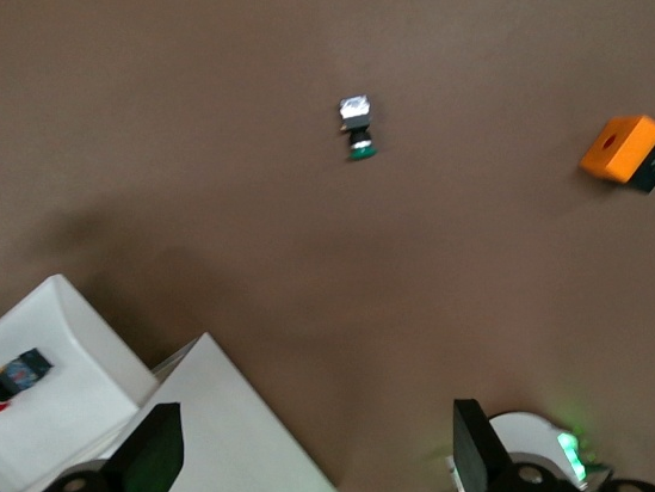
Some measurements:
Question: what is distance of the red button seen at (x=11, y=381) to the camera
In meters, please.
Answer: Approximately 0.555 m

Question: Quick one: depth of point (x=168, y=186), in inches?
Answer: Approximately 26.2 in

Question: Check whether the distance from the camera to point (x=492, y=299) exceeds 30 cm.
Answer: Yes

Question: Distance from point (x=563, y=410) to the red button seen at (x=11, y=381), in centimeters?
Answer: Approximately 75.4 cm

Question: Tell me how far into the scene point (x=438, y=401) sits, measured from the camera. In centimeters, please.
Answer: Approximately 70.9 cm

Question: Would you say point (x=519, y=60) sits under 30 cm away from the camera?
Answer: No

